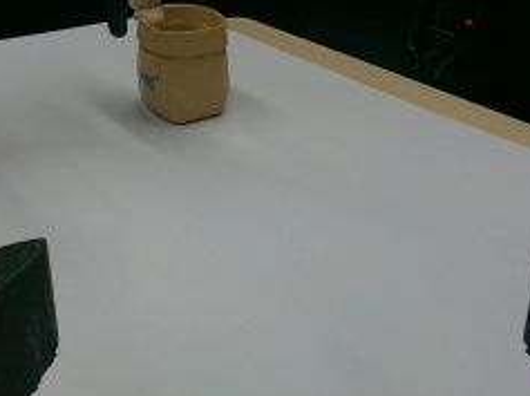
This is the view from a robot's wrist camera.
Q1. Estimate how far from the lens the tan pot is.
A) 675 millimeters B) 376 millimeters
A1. B) 376 millimeters

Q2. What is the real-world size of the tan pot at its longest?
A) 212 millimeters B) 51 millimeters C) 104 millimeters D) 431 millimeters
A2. C) 104 millimeters

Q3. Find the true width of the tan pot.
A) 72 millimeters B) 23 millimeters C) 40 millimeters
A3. A) 72 millimeters

